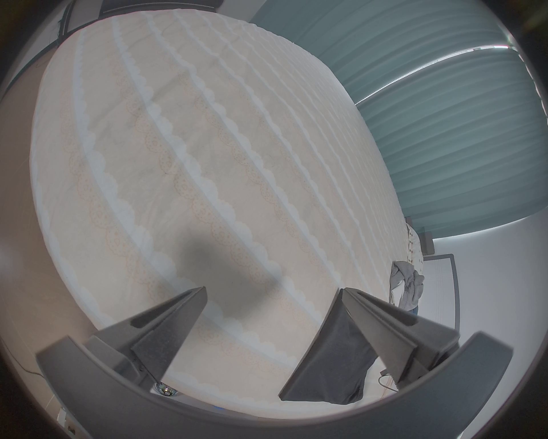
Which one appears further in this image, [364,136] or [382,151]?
[382,151]

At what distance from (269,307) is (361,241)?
0.937ft

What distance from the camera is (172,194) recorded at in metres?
0.117

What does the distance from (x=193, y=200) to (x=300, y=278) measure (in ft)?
0.527

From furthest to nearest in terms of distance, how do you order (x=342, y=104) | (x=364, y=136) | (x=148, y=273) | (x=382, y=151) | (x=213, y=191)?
(x=382, y=151)
(x=364, y=136)
(x=342, y=104)
(x=213, y=191)
(x=148, y=273)

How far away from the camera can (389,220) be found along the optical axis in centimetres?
59.2

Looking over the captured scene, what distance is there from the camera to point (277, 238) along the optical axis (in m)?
0.180

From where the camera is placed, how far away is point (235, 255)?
0.144 m

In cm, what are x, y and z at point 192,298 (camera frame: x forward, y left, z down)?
(7.5, 4.8, 4.7)

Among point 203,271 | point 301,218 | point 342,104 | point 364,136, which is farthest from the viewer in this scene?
point 364,136

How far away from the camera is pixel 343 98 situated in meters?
0.642

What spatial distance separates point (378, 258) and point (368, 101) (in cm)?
140.6

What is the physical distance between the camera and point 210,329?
4.35 inches

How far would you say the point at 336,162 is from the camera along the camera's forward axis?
0.323 meters

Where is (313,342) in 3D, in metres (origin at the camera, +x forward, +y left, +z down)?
(0.180, -0.061, 0.186)

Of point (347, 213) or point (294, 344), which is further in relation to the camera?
point (347, 213)

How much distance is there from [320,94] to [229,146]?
0.470 meters

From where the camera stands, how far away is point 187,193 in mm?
126

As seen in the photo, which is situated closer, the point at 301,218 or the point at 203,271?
the point at 203,271

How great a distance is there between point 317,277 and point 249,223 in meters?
0.135

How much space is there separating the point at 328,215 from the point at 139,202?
265mm

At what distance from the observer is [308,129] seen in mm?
281

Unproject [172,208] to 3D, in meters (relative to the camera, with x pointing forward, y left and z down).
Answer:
(0.116, 0.089, -0.010)
